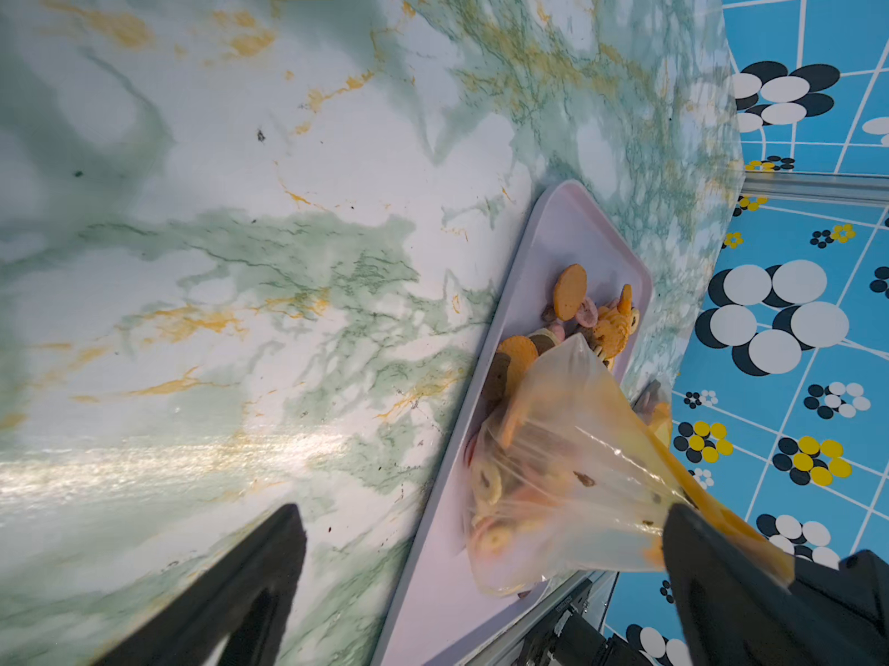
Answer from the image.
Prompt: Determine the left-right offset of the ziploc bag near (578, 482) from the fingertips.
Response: 56mm right.

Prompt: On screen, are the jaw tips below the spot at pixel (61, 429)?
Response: Yes.

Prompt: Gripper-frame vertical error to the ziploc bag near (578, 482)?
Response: 81mm down.

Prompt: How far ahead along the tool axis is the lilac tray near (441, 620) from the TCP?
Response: 110mm.

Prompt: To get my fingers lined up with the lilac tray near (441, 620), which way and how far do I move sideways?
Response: 29mm left.

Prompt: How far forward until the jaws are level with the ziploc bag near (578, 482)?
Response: 80mm.

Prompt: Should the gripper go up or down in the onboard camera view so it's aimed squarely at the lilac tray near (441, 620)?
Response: Down.

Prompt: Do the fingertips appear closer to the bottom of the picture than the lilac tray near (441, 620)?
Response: No.

